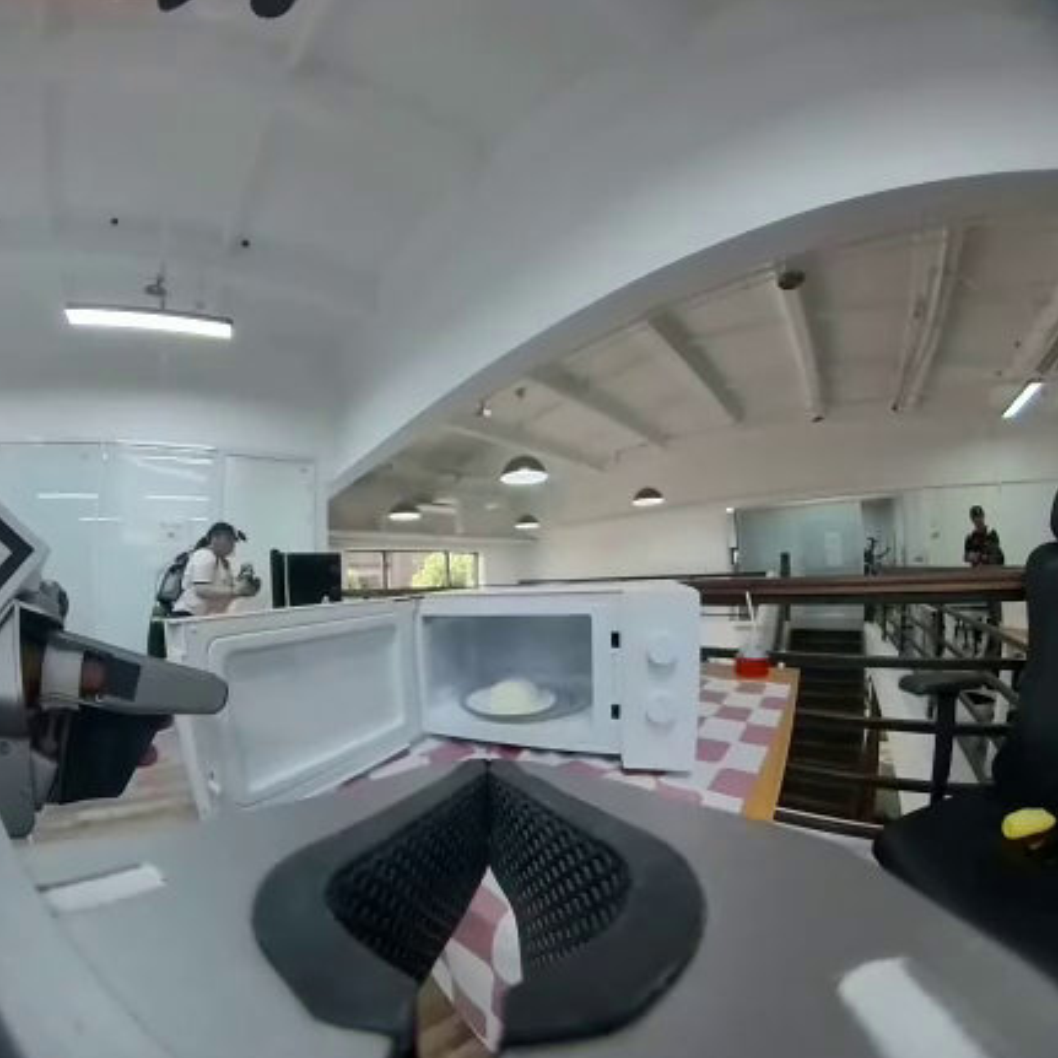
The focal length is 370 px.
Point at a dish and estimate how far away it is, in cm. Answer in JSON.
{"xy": [514, 698], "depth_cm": 62.3}
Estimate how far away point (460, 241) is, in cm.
201.0
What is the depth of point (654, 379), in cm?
403.3
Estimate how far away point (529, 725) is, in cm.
56.2
